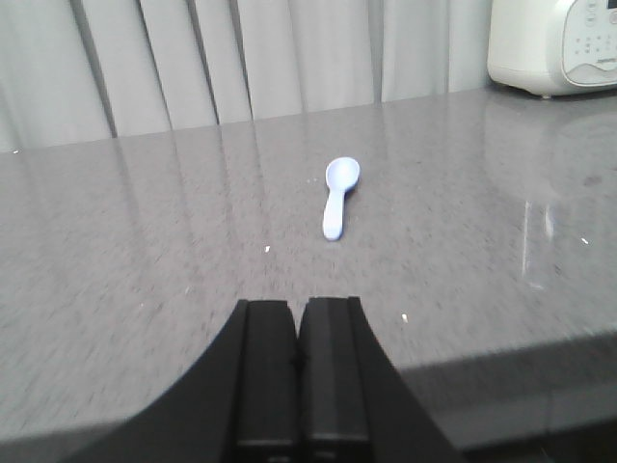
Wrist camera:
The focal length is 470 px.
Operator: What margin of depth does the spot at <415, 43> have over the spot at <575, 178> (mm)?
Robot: 370
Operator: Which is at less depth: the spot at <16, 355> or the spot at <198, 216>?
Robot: spot at <16, 355>
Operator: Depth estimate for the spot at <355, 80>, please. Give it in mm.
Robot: 845
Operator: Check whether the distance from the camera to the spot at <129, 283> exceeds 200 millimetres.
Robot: Yep.
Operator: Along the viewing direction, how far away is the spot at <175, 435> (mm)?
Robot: 67
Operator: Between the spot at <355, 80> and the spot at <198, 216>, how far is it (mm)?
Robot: 478
